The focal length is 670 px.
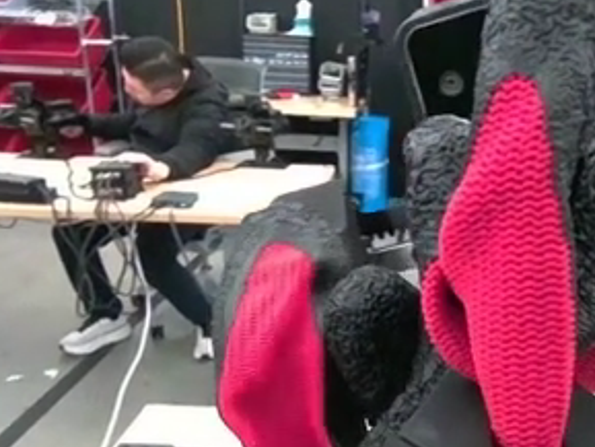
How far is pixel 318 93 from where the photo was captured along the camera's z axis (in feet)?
15.429

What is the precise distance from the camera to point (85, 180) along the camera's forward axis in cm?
225.5

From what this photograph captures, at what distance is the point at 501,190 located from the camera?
0.267 feet

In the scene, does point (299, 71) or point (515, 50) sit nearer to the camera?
point (515, 50)

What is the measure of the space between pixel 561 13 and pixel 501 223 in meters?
0.031

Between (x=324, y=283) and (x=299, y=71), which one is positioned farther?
(x=299, y=71)

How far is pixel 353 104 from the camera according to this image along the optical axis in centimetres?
427.2

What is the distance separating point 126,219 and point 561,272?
1976 millimetres

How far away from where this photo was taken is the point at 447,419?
0.077 meters

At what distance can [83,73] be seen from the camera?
459.1 centimetres

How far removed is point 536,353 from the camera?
3.01 inches

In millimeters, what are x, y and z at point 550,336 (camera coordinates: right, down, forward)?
(31, 14, 77)

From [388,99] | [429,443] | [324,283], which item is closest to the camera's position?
[429,443]

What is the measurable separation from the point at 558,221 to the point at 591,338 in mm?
25

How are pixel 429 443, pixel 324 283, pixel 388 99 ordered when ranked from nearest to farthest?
1. pixel 429 443
2. pixel 324 283
3. pixel 388 99

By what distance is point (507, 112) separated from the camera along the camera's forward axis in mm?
84

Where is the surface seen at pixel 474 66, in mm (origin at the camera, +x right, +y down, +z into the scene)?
(60, -54, 225)

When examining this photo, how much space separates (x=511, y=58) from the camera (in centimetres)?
8.7

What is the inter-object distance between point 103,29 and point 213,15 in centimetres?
69.7

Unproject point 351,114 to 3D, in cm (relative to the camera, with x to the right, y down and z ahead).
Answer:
(34.2, -66.2, 415.6)

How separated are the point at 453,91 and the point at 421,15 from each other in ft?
0.091

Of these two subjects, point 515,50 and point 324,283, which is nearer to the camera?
point 515,50

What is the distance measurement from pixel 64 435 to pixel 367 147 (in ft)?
8.611
